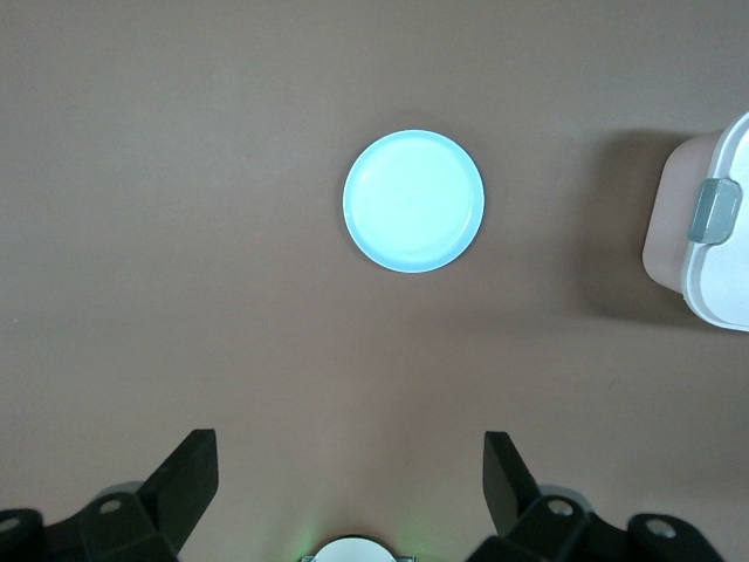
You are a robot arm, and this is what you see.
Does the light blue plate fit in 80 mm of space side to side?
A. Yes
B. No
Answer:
B
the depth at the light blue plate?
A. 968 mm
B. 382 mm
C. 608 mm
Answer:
C
